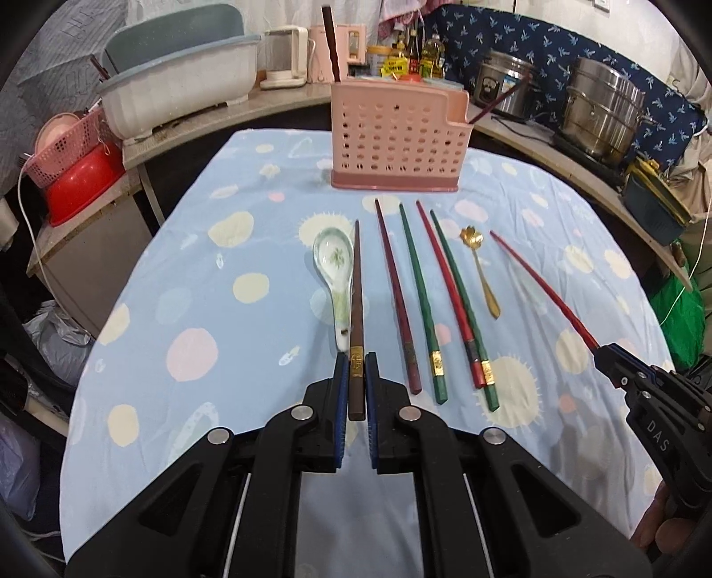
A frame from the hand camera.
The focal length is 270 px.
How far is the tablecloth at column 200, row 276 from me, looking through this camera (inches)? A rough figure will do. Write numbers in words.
Nine inches.
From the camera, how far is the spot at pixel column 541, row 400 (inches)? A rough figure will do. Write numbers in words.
Seven inches.
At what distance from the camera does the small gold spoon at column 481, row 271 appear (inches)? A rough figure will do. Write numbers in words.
Ten inches.
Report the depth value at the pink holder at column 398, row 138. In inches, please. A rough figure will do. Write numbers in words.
Twelve inches.
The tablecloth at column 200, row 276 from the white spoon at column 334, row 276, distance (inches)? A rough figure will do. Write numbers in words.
Five inches.
